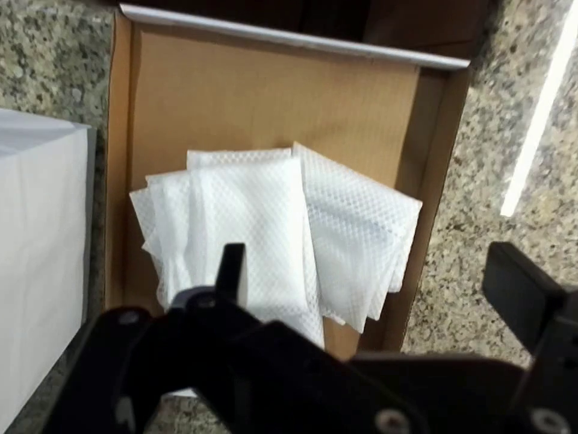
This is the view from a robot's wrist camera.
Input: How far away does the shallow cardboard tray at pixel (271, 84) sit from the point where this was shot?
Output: 44.7 centimetres
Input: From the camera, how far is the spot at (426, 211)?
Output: 49.0 centimetres
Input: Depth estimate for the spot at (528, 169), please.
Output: 48.4 centimetres
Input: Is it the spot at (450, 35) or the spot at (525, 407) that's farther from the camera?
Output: The spot at (450, 35)
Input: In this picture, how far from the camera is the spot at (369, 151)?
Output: 47.2 centimetres
